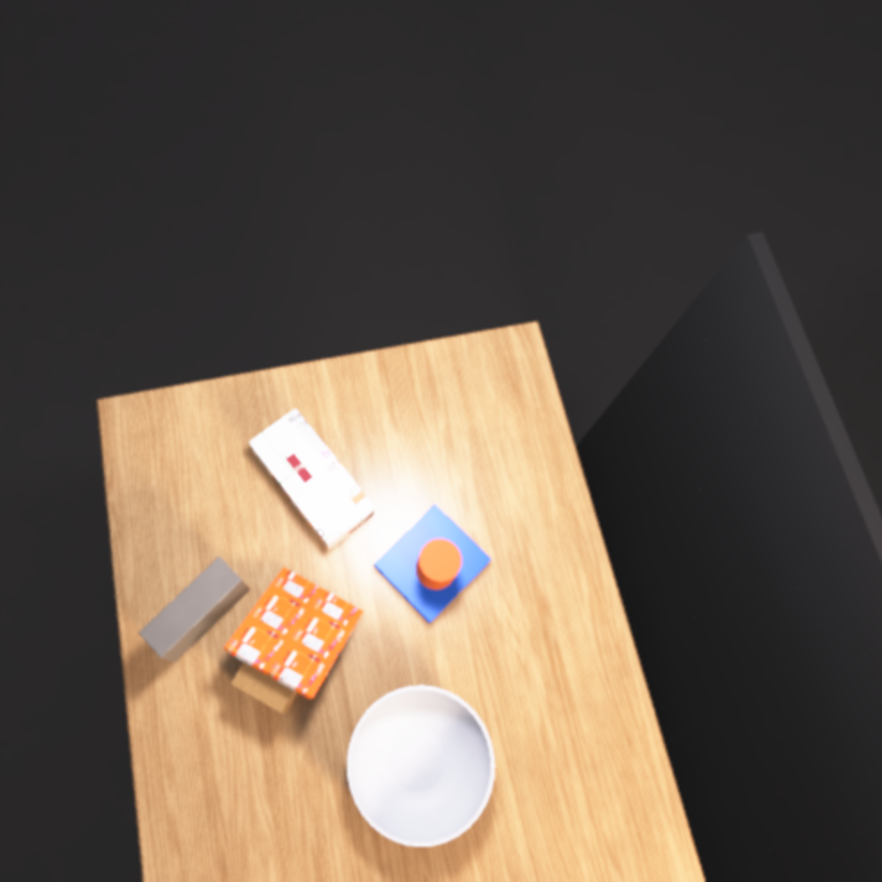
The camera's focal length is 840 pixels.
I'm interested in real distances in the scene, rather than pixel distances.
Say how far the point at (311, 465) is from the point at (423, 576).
0.186 metres
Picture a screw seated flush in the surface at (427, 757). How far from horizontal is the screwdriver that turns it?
90 degrees
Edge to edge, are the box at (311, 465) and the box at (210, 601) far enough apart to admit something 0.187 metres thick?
no
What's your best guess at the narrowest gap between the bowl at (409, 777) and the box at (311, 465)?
0.174 metres
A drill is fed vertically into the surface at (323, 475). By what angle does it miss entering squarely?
0 degrees
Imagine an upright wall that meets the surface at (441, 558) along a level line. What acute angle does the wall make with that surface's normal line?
0 degrees
